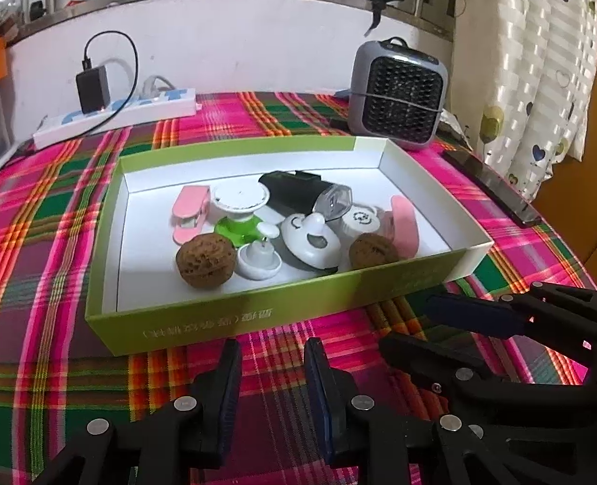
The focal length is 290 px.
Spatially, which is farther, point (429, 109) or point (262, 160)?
point (429, 109)

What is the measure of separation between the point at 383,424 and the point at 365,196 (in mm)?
205

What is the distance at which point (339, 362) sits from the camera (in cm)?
13.5

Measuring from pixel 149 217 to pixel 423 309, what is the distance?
0.20m

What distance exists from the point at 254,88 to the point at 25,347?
1.682ft

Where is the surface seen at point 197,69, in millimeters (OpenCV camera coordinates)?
(-164, -305, 420)

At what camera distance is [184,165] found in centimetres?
21.4

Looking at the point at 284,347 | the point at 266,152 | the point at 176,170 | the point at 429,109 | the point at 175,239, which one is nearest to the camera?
the point at 284,347

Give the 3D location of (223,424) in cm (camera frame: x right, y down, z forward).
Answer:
(-2.0, 5.1, 6.9)

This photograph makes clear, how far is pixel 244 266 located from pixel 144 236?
3.19 inches

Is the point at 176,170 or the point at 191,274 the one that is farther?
the point at 176,170

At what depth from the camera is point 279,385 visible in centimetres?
12.2

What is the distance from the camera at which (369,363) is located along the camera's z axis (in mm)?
137

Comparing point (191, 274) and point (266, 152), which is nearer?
point (191, 274)

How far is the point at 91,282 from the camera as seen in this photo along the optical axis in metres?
0.10

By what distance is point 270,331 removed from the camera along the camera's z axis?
0.14 meters

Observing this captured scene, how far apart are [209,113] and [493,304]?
1.309 ft

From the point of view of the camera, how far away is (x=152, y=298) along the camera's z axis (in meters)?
0.14

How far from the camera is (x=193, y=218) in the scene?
171mm

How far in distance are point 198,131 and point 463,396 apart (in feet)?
1.15

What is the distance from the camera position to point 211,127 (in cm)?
32.6

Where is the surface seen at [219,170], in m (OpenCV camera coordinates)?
(-0.063, -0.060, 0.229)

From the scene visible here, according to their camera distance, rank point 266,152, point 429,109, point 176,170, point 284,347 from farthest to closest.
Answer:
point 429,109 → point 266,152 → point 176,170 → point 284,347
